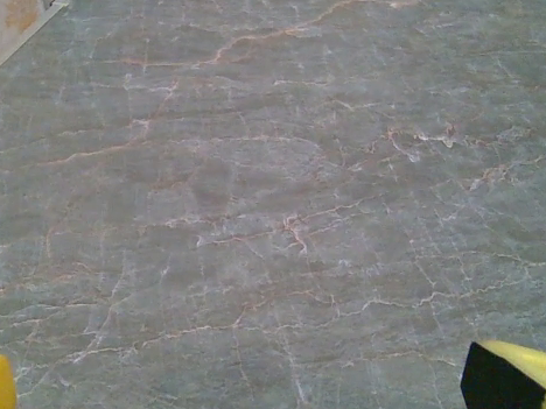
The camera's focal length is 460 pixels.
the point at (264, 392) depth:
17.0 centimetres
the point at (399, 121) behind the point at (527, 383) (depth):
19.7 centimetres
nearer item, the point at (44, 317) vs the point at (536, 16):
the point at (44, 317)
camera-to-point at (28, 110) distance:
27.3 centimetres
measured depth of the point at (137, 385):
16.8 centimetres
